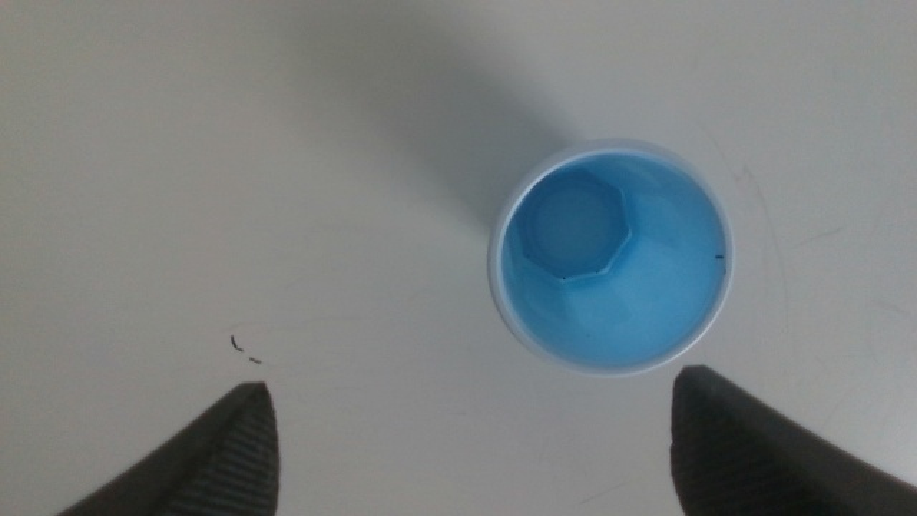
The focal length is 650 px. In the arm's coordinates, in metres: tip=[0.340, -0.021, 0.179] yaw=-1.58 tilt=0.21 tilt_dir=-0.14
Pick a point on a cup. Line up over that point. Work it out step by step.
Cup: pixel (609, 255)
Where the gripper would land: (460, 278)
Gap right in the image ≈ 0.061 m
Gap up in the image ≈ 0.009 m
Image right, in the arm's axes = (cos(yaw), sin(yaw)) = (cos(-1.58), sin(-1.58)) = (-0.009, -1.000)
Image up, in the arm's axes = (-sin(yaw), cos(yaw)) = (1.000, -0.009)
Move = gap right * image right + gap up * image up = 0.061 * (-0.009, -1.000) + 0.009 * (1.000, -0.009) = (0.008, -0.061) m
New position = tip + move = (0.340, -0.021) + (0.008, -0.061) = (0.348, -0.082) m
Distance to move = sqrt(0.008^2 + (-0.061)^2) = 0.062 m
Lined up already (within 0.02 m)? 0.062 >= 0.02, so no
